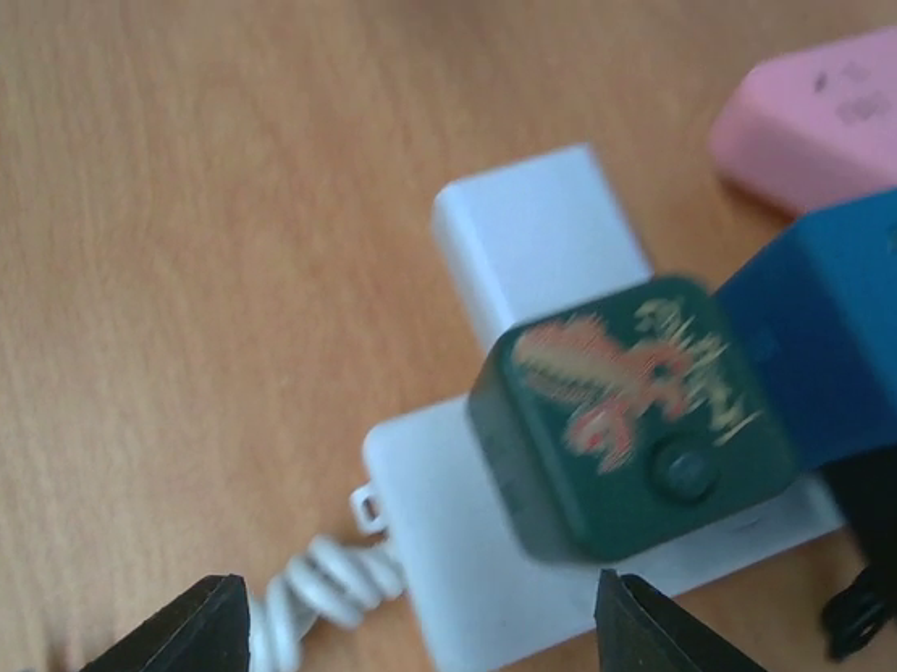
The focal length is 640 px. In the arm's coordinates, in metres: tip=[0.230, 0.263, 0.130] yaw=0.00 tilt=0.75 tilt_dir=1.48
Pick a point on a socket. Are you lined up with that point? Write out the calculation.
Socket: at (463, 566)
Going straight down, the gripper lands at: (395, 593)
Offset right in the picture ~ 0.019 m
Offset up in the picture ~ 0.008 m
Picture right, in the arm's axes = (cos(yaw), sin(yaw)) = (cos(0.00), sin(0.00)) = (1.000, 0.000)
Picture up, in the arm's axes = (-sin(yaw), cos(yaw)) = (0.000, 1.000)
Move = offset right * picture right + offset up * picture up = 0.019 * (1.000, 0.000) + 0.008 * (0.000, 1.000) = (0.019, 0.008) m
New position = tip + move = (0.230, 0.263) + (0.019, 0.008) = (0.249, 0.271) m
Length of the move = sqrt(0.019**2 + 0.008**2) = 0.021 m
Lined up (within 0.02 m)? 0.021 >= 0.02, so no
